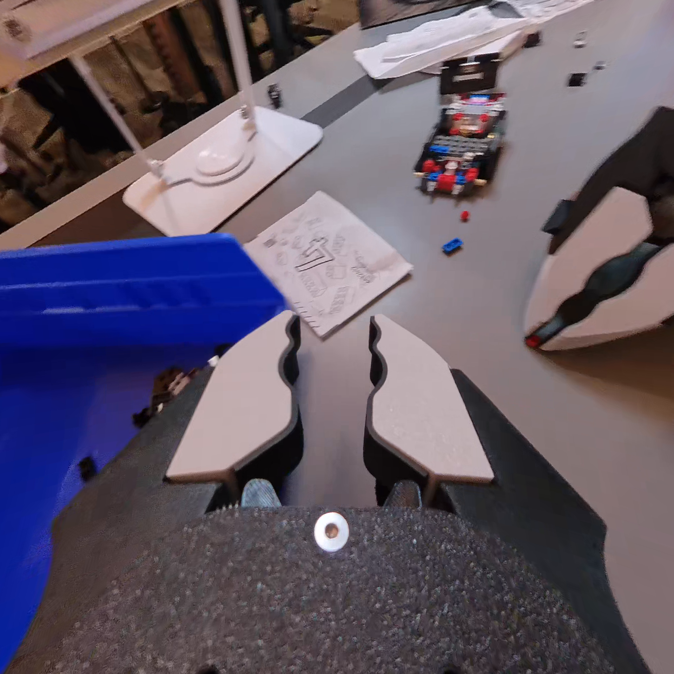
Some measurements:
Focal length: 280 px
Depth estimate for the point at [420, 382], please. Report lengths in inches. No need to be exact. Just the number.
3
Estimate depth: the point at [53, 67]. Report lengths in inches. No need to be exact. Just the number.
55
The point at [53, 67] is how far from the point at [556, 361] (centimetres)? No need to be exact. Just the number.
237
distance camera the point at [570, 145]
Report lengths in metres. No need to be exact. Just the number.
0.28
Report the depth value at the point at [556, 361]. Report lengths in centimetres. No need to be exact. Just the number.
19
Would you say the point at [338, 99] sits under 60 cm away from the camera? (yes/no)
Yes
